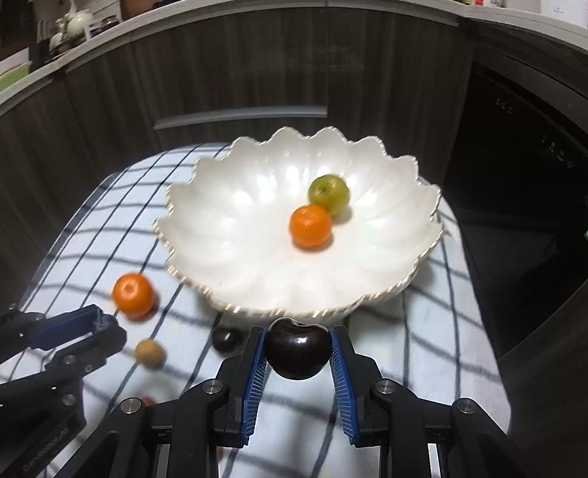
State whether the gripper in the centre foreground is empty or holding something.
Holding something

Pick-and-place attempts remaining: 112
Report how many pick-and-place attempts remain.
112 attempts

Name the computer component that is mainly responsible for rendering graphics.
The GPU (graphics processing unit)

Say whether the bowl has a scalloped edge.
Yes, it does.

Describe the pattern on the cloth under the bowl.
It has a grid of dark lines on a white background.

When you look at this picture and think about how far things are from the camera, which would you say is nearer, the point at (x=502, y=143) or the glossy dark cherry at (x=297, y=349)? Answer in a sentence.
Depth-wise, of the point at (x=502, y=143) and the glossy dark cherry at (x=297, y=349), the nearer is the glossy dark cherry at (x=297, y=349).

